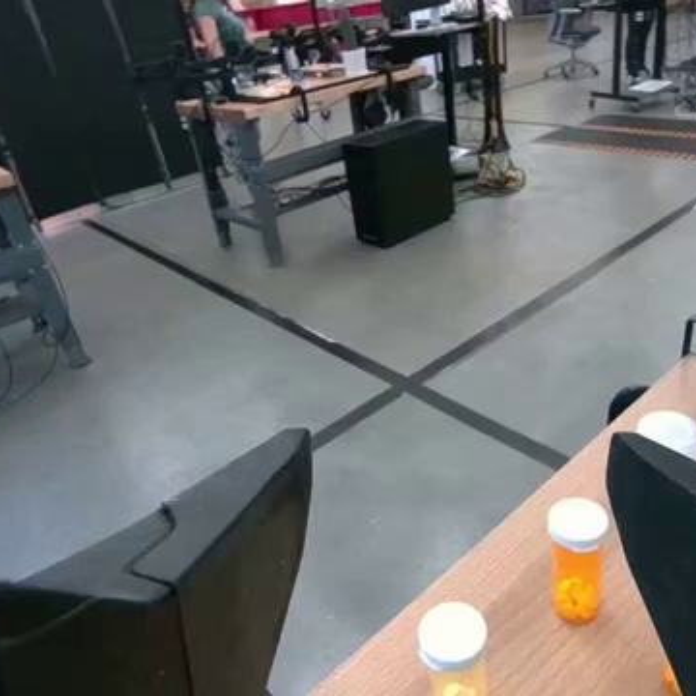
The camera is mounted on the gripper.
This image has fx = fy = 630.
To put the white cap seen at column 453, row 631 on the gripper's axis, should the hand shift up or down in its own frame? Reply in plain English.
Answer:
It's down.
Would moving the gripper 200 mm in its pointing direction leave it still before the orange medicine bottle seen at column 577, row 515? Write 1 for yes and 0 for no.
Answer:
0
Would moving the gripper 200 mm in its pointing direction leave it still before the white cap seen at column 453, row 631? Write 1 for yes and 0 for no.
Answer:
0
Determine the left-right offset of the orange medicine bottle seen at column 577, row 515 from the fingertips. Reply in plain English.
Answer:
Around 62 mm to the right.
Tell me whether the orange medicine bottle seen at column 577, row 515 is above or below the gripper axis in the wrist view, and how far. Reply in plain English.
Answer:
I'd say 110 mm down.
